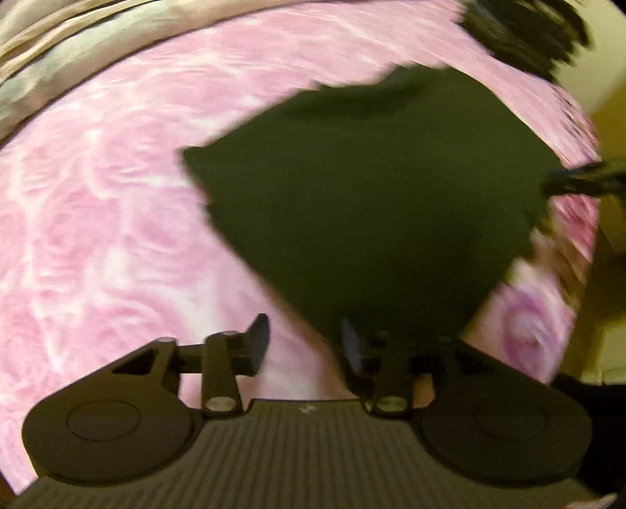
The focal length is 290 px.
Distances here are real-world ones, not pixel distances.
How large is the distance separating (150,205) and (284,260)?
137 mm

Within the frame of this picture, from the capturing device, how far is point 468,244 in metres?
0.253

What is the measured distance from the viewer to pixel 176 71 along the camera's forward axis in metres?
0.306

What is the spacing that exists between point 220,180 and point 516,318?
322mm

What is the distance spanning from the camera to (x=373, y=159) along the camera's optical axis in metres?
0.276

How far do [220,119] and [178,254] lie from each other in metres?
0.157

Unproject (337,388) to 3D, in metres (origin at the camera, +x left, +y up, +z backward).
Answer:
(-0.021, -0.098, -0.200)

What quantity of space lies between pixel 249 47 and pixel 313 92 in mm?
148

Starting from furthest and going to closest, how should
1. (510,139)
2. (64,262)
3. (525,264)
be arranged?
1. (510,139)
2. (525,264)
3. (64,262)

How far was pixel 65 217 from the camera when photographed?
0.219 m

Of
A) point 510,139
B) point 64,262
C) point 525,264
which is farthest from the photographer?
point 510,139

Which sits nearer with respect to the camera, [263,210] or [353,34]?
[263,210]

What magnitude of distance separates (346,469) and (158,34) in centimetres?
53.4

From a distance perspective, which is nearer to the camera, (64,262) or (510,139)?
(64,262)

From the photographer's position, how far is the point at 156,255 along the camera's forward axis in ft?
0.726

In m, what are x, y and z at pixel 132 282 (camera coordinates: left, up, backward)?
(0.147, -0.022, -0.210)

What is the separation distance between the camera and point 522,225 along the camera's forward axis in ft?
0.927

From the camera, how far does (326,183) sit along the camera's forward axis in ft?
0.833

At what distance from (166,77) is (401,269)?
0.370 metres

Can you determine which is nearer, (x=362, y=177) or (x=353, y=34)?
(x=362, y=177)

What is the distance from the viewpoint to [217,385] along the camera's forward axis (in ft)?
0.228

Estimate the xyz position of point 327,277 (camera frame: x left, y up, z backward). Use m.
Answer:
(-0.013, -0.017, -0.223)

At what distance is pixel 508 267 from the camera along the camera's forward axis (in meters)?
0.258
